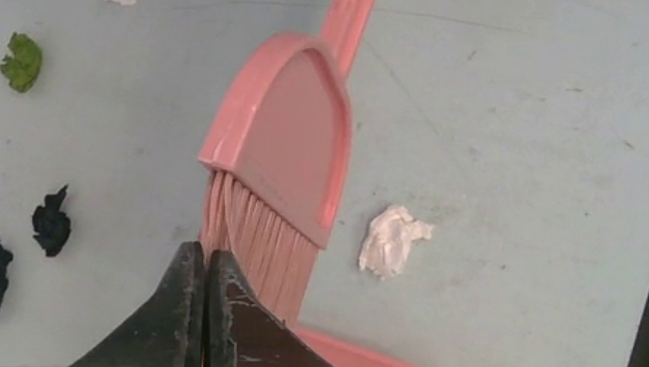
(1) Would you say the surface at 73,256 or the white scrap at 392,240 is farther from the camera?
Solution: The surface at 73,256 is farther.
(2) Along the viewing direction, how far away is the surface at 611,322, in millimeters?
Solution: About 339 mm from the camera.
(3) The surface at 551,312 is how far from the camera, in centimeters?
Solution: The camera is 34.8 cm from the surface at 551,312.
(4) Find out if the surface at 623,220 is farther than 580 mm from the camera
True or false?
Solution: false
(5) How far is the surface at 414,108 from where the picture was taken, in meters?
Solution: About 0.391 m from the camera.
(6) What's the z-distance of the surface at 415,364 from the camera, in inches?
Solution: Maybe 14.3 in.
